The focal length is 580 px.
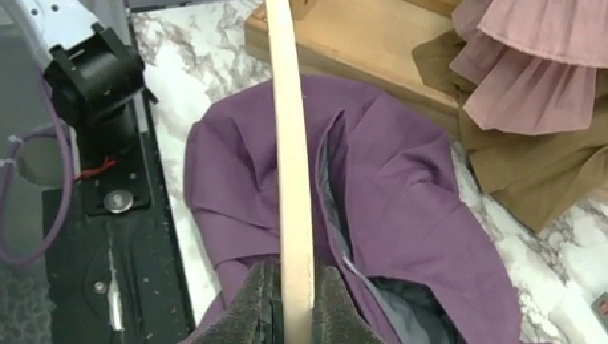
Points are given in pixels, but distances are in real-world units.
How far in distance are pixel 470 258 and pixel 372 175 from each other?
147 millimetres

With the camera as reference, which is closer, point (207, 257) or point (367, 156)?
point (207, 257)

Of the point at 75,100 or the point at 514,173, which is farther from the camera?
the point at 514,173

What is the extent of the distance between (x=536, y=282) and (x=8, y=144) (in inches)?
23.89

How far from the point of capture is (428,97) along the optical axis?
680 millimetres

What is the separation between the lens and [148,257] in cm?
59.0

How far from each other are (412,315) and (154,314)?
249mm

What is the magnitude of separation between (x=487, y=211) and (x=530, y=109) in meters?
0.158

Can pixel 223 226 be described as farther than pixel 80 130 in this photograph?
No

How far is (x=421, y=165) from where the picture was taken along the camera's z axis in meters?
0.636

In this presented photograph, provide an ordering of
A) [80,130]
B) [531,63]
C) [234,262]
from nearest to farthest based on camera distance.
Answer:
1. [531,63]
2. [234,262]
3. [80,130]

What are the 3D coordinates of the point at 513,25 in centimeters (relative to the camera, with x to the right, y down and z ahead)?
(16.7, -11.6, 45.9)

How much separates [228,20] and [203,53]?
3.10 inches

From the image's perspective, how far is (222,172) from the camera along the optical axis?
603mm

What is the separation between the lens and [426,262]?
53.2 cm

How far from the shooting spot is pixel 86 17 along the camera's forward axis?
565 mm

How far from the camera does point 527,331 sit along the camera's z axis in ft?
1.819

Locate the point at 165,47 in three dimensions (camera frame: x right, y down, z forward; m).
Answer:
(-0.186, -0.167, 0.790)

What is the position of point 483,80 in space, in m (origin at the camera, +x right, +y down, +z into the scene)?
(0.164, -0.083, 0.522)

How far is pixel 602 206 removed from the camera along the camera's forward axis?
25.77 inches

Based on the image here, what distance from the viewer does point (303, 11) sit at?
825 mm

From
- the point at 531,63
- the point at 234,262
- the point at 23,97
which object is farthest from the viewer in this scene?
the point at 23,97

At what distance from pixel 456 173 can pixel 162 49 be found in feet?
1.381
